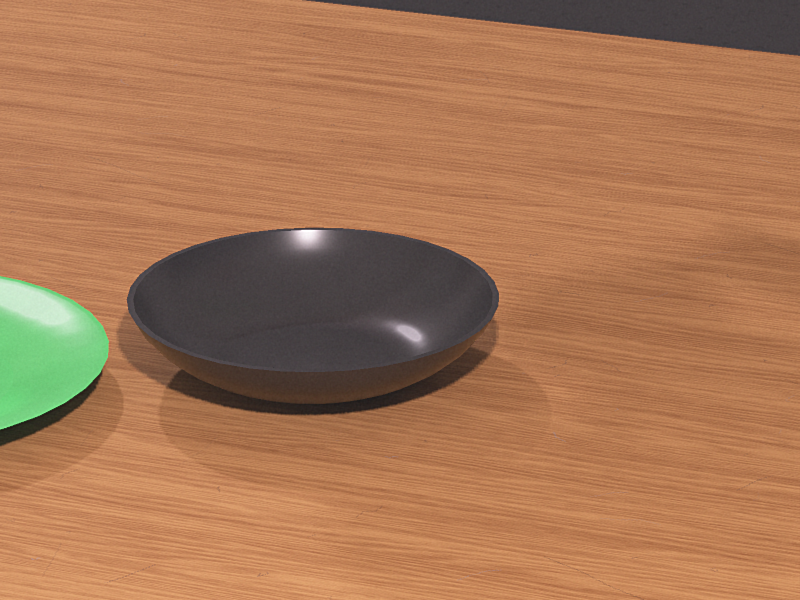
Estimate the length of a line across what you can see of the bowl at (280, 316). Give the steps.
Real size ≈ 16.3 cm
Edges: (131, 316), (492, 316)
Size in the image = 492 - 131 = 361 px
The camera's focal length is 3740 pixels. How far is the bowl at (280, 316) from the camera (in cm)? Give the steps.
Distance from the camera = focal length · real size / size in the image = 3740 · 16.3 / 361 = 168.9 cm
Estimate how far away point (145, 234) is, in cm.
186.8
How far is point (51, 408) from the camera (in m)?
1.63
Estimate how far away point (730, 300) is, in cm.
179.0
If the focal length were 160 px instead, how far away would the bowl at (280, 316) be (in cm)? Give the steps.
Distance from the camera = focal length · real size / size in the image = 160 · 16.3 / 361 = 7.2 cm
